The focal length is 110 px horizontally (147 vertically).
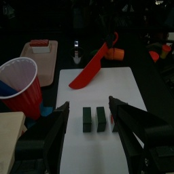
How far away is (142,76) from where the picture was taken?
1.296 feet

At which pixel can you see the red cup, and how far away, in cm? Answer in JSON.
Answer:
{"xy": [20, 85], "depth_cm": 29.5}

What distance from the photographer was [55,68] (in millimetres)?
416

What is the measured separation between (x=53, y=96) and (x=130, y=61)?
32.3 centimetres

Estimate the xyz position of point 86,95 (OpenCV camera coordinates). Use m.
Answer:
(-0.002, 0.018, 0.339)

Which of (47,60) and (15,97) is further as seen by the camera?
(47,60)

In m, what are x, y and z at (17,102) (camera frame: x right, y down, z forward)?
(-0.148, 0.023, 0.224)

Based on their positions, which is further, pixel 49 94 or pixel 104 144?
pixel 49 94

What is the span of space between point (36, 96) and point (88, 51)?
0.954 ft

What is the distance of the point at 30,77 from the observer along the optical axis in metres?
0.291

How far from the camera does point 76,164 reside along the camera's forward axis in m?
0.235

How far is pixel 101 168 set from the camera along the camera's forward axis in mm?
233

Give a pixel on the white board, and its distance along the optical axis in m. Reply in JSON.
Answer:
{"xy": [103, 143], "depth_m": 0.261}

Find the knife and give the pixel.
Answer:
(93, 66)

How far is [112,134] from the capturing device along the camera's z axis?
0.272 metres

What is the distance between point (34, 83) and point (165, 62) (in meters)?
0.757

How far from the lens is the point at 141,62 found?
440 millimetres

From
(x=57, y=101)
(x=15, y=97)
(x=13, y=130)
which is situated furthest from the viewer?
(x=57, y=101)

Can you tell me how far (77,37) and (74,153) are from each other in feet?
1.375

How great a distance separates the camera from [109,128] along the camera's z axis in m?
0.280
